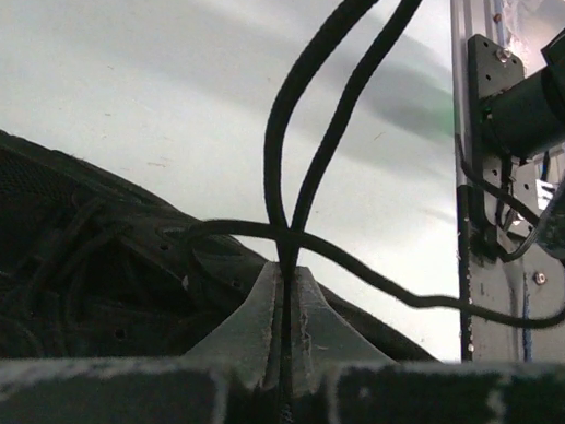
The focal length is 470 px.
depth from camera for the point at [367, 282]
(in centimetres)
Looks like 30.6cm.

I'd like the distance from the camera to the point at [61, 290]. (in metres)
Close to 0.157m.

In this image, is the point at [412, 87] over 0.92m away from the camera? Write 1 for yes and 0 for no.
0

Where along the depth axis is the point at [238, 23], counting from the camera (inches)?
Maybe 13.0in.

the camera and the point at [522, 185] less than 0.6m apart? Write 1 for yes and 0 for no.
1

